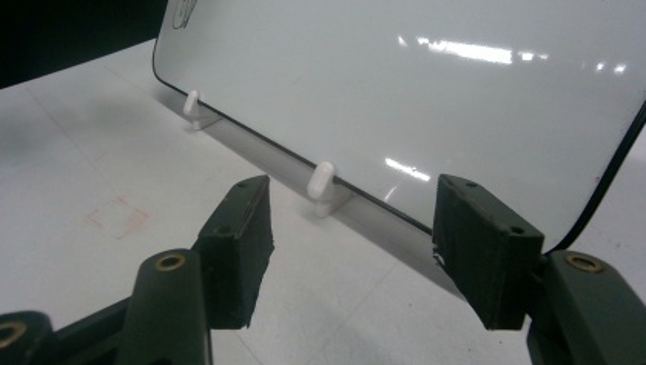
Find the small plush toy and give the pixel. This image doesn't seem to have a small plush toy in it.
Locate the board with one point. 458,96
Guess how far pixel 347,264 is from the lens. approximately 18.8 cm
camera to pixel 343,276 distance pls approximately 18.2 cm
